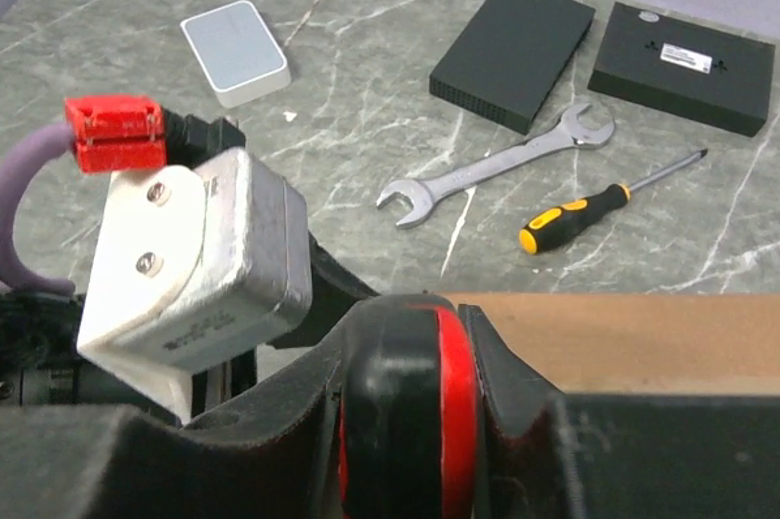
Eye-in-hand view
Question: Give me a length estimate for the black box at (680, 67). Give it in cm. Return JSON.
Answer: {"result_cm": 15.9}

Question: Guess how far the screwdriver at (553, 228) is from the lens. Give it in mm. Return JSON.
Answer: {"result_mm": 434}

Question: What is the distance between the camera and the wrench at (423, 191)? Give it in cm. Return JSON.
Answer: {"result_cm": 46.8}

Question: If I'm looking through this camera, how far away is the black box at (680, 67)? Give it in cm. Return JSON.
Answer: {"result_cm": 52.0}

